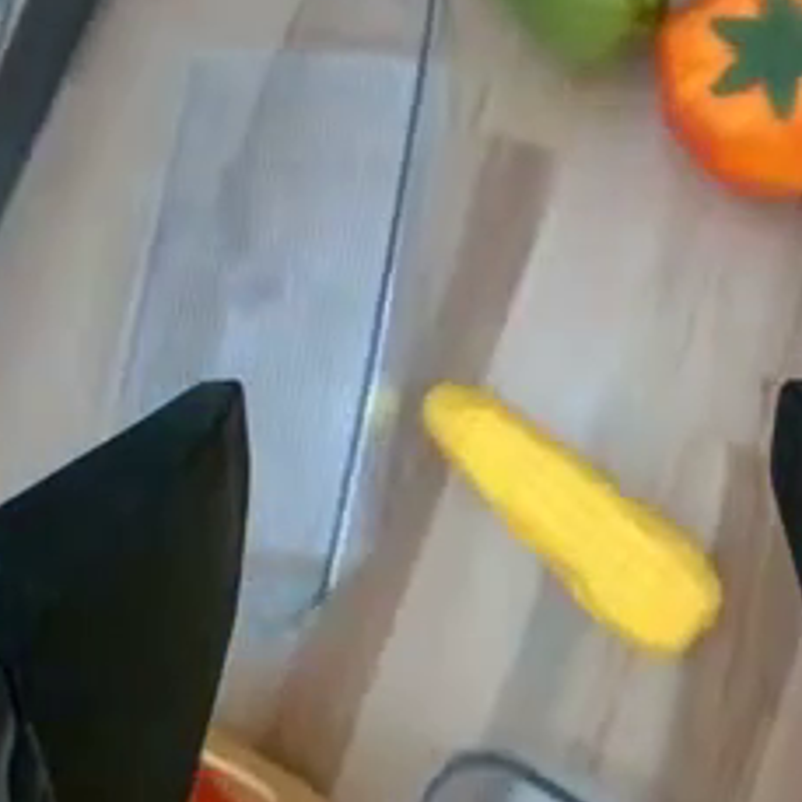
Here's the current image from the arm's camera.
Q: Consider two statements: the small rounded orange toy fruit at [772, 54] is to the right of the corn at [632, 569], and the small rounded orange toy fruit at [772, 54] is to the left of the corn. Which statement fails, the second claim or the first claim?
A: the second claim
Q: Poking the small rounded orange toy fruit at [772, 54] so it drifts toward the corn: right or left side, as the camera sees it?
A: right
